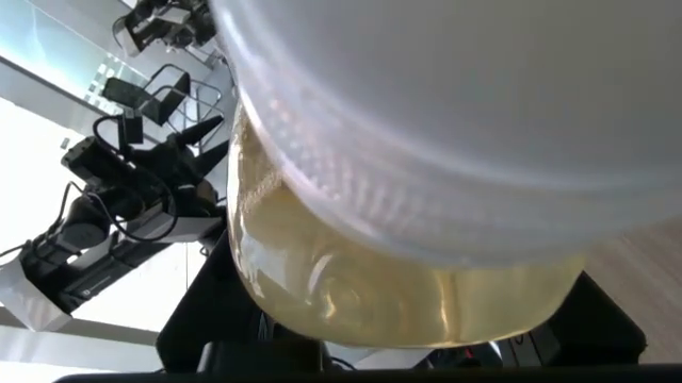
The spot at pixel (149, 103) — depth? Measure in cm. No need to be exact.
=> about 307 centimetres
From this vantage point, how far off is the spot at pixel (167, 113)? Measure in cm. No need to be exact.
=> about 317 centimetres
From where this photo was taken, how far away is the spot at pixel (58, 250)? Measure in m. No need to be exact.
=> about 0.54 metres
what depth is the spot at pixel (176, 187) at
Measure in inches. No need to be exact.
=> about 22 inches
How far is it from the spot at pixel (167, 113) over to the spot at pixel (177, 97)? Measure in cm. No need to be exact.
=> about 19 centimetres
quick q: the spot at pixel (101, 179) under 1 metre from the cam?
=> yes
